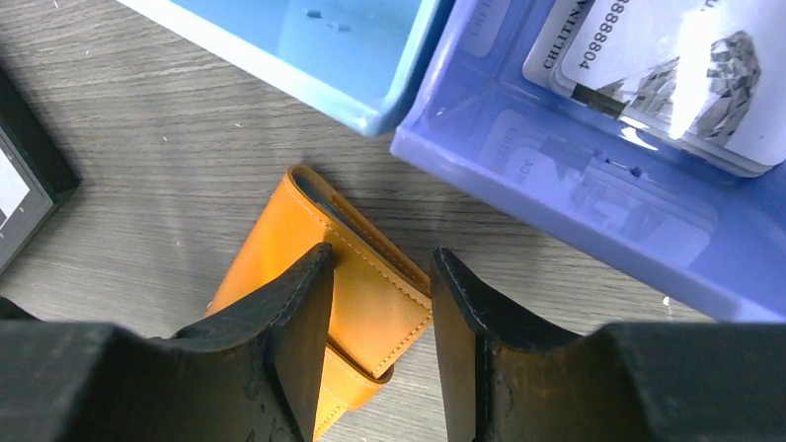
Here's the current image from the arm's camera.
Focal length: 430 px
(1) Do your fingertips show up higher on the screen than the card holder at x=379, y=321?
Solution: Yes.
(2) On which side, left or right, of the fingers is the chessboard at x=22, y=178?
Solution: Left, judging by the image.
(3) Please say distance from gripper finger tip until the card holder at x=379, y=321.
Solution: approx 23 mm
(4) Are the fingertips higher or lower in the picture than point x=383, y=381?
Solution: The fingertips are higher in the picture.
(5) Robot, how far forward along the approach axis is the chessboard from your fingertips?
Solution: It's 63 mm.
